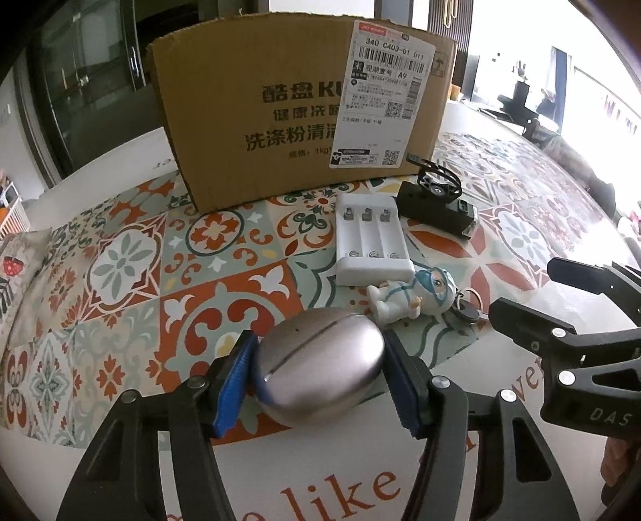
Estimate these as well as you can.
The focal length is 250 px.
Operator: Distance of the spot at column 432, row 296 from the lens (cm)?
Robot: Roughly 11.9 centimetres from the viewpoint.
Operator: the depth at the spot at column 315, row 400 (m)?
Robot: It's roughly 0.085 metres from the lens.
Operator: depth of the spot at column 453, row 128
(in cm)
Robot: 36.8 centimetres.
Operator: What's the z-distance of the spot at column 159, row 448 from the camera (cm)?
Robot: Around 8.6 centimetres.
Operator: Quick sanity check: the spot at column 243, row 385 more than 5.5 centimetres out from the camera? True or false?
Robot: true
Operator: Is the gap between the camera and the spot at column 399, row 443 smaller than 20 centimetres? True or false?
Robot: true
